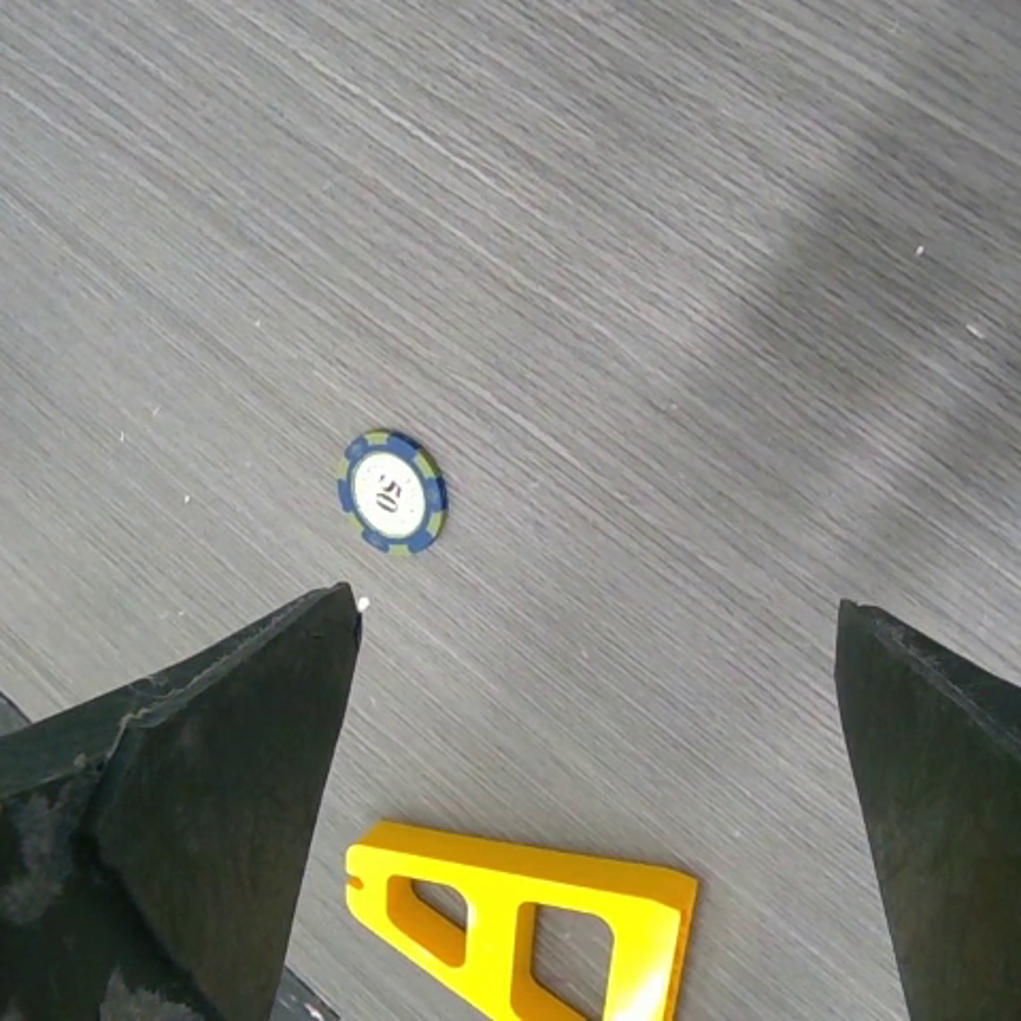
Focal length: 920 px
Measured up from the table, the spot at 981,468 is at 0.0 cm.
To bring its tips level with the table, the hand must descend 10.0 cm.
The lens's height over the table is 22.2 cm.
